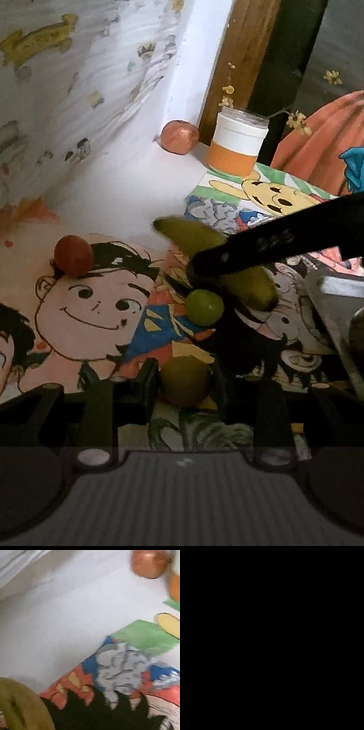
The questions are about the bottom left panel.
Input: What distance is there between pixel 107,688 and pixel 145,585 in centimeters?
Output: 22.5
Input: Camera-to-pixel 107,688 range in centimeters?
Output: 22.5
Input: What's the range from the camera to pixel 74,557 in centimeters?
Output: 35.3
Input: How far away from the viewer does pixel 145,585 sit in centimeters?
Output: 39.0
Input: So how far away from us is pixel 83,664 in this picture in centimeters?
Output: 24.8
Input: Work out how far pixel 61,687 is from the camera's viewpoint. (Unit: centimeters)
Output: 22.3
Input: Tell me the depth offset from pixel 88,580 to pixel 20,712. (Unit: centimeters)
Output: -26.7
